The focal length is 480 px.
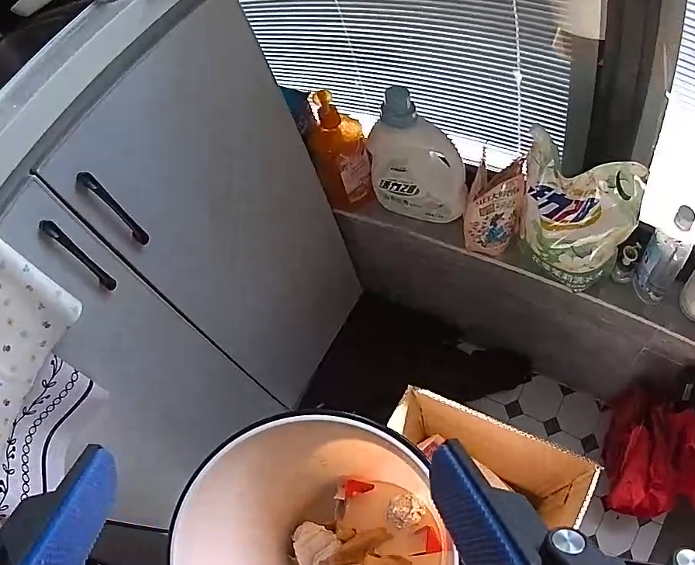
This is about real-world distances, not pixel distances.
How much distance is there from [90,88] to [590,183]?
576mm

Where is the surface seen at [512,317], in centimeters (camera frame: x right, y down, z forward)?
(31.9, 6.3, 87.9)

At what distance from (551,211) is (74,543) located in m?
0.656

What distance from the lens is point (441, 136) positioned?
0.690 m

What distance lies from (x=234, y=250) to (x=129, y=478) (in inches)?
14.57

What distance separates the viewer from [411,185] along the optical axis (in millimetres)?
760

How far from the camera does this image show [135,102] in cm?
43.0

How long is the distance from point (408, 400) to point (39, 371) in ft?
1.462

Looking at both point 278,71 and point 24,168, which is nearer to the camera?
point 24,168

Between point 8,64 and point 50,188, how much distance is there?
381 mm

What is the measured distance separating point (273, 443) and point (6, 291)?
0.888 ft

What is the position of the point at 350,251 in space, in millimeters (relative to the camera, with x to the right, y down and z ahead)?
(8, -64, 972)

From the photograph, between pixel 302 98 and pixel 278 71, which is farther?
pixel 278 71

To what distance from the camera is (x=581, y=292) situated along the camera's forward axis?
69.3cm

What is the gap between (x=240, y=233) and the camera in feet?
2.148

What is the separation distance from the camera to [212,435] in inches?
29.92

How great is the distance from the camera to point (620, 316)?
674 millimetres

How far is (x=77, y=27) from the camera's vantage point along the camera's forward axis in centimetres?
38.6

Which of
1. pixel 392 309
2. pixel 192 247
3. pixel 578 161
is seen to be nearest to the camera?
pixel 192 247

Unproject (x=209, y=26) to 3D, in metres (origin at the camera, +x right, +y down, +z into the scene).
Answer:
(-0.146, -0.297, 0.476)

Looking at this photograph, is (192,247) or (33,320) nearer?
(33,320)

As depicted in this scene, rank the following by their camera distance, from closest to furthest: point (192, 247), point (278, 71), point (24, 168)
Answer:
point (24, 168) → point (192, 247) → point (278, 71)

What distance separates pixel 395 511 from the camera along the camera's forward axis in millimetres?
524
